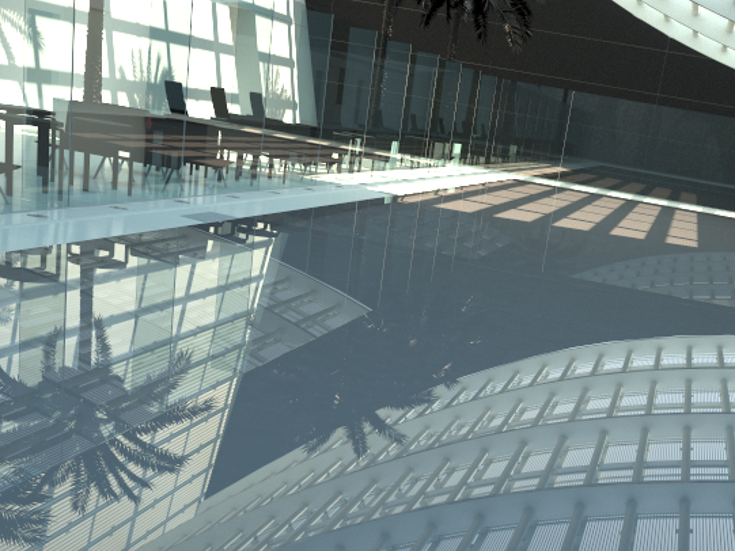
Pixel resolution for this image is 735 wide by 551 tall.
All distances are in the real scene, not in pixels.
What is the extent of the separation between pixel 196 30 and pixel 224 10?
0.92 metres

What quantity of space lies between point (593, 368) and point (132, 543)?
5.19m

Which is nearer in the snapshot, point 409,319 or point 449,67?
point 409,319

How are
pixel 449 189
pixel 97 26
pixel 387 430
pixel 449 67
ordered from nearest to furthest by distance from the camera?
pixel 387 430 → pixel 97 26 → pixel 449 189 → pixel 449 67

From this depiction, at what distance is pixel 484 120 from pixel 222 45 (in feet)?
67.6

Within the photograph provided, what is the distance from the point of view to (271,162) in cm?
1888

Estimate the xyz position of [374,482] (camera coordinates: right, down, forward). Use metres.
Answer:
(0.02, 0.90, 5.26)

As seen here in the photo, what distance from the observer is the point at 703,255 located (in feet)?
66.3

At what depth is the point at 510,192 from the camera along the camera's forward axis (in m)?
29.6

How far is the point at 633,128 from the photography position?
123 feet

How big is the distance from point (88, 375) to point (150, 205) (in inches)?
318

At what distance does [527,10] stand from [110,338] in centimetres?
3200

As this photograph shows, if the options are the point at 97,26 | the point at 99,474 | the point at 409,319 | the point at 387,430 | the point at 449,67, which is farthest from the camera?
the point at 449,67

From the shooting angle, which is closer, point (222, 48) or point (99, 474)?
point (99, 474)

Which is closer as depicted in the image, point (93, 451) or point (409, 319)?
point (93, 451)

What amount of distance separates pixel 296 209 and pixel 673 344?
7.73 meters

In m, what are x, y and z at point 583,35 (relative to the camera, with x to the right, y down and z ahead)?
(6.70, -7.16, 38.97)

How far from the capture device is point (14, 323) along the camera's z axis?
294 inches

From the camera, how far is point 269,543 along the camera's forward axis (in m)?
4.34

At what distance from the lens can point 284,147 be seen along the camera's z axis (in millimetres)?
19403

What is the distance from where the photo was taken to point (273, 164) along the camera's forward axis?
1901 cm

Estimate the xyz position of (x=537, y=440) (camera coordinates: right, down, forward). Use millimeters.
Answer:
(914, 867, 6397)

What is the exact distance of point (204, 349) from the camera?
295 inches
